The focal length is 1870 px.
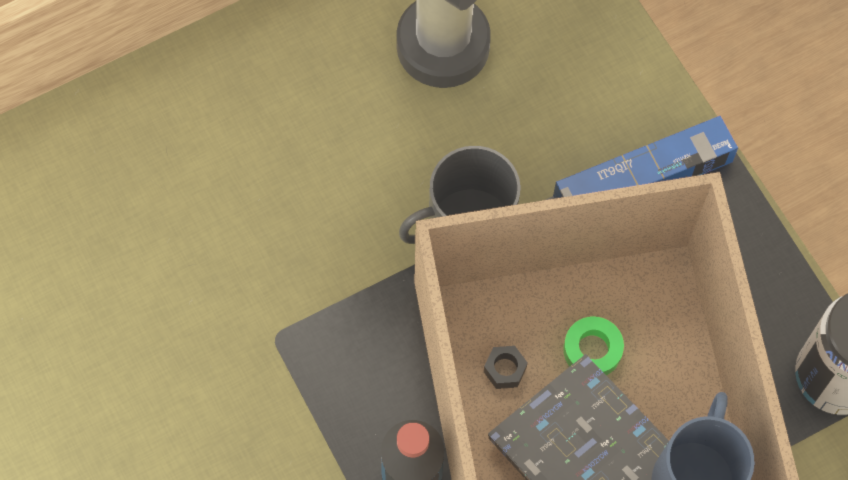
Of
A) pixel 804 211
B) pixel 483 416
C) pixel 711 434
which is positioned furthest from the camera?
pixel 804 211

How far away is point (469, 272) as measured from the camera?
193.0 centimetres

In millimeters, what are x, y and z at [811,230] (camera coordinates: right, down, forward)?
(619, -15, 2996)

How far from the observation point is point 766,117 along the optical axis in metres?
3.069

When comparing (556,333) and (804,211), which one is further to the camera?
(804,211)

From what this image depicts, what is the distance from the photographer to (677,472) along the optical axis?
1.820m

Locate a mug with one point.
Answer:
(707, 449)

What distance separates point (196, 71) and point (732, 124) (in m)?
1.264

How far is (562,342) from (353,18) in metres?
0.437

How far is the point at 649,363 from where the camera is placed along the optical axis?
75.81 inches

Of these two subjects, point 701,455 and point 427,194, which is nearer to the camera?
point 701,455

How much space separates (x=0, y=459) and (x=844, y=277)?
1.546 metres

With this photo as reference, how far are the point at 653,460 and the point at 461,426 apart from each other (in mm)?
225

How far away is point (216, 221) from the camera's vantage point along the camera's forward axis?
1.982 m

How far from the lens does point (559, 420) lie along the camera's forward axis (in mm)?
1863

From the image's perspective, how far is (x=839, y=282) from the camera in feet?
9.724

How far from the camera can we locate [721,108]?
10.084 ft

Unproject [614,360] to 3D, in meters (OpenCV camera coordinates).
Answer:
(0.194, 0.123, 1.906)
